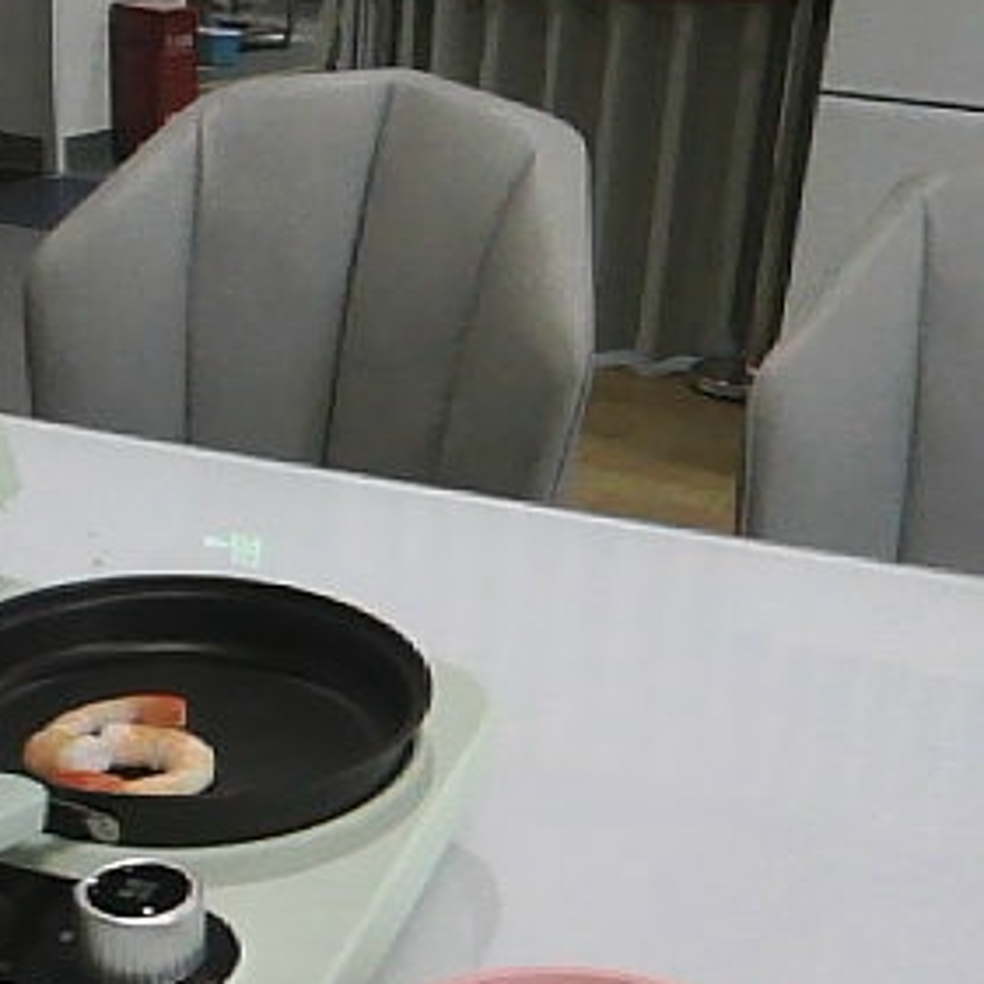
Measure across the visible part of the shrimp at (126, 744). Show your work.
Actual size ≈ 5.5 cm
Edge pixels: (26, 744), (204, 744)
Size in the image = 204 − 26 = 178 px
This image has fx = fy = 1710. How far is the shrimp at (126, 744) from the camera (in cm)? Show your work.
Distance = focal length × actual size ÷ size in the image = 1710 × 5.5 ÷ 178 = 52.8 cm
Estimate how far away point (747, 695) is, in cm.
74.3
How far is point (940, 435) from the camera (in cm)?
128.4
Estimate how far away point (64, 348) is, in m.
1.391
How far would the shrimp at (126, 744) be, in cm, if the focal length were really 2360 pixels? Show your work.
Distance = focal length × actual size ÷ size in the image = 2360 × 5.5 ÷ 178 = 72.9 cm
